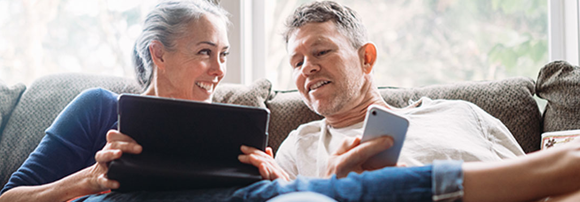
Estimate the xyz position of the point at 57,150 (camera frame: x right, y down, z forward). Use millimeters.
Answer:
(-597, 127, 1359)

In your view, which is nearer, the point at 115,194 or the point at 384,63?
the point at 115,194

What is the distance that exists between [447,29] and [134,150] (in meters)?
1.72

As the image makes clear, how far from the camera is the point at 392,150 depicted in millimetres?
1119

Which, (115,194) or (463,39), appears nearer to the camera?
(115,194)

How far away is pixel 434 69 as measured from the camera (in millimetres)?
2410

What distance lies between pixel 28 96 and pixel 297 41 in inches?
39.7

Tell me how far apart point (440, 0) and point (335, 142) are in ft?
3.74

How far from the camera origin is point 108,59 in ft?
8.33

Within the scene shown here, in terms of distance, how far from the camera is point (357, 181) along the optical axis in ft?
3.12

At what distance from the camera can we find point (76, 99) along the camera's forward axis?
1.47 m

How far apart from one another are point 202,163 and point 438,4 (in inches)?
66.0

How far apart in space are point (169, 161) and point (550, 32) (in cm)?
194

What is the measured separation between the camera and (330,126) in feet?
5.67

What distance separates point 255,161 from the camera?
42.3 inches

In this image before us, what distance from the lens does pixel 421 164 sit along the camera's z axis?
4.70 feet

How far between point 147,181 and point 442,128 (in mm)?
860

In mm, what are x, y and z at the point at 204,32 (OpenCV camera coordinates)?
(-257, -205, 1600)

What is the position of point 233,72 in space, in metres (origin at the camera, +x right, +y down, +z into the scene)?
(-0.25, -0.13, 2.34)

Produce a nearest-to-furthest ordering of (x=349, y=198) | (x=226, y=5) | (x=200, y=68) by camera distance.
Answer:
(x=349, y=198), (x=200, y=68), (x=226, y=5)

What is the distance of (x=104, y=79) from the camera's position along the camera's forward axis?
1938 millimetres

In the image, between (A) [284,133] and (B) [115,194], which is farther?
(A) [284,133]

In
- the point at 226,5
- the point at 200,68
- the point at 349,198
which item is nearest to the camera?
the point at 349,198
